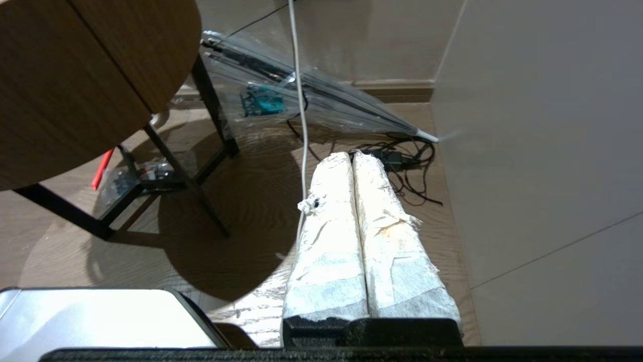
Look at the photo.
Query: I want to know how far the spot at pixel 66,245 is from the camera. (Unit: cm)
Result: 73.1 cm
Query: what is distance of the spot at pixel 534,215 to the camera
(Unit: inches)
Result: 16.1 in
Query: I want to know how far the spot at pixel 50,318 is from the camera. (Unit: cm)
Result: 42.1 cm
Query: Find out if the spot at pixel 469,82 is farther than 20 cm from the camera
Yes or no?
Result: yes
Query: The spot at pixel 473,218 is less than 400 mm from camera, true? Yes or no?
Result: no
